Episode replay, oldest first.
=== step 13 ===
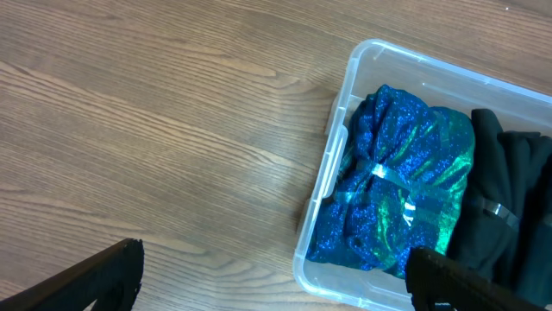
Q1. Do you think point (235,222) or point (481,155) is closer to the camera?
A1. point (481,155)

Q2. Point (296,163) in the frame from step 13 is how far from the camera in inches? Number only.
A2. 16.6

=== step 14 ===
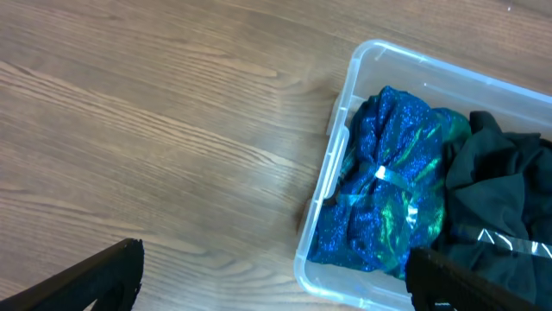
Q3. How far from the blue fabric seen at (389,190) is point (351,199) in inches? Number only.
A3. 1.7

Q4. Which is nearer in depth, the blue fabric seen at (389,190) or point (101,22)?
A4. blue fabric seen at (389,190)

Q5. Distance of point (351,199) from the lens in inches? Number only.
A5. 12.1

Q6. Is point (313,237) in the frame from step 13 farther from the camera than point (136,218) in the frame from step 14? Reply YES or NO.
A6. NO.

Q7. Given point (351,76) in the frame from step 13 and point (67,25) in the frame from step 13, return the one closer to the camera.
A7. point (351,76) in the frame from step 13

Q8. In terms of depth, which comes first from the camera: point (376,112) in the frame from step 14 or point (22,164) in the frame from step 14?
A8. point (376,112) in the frame from step 14

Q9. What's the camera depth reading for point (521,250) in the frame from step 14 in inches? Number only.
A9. 11.3

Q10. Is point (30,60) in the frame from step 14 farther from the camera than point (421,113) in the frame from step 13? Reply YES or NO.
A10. YES.

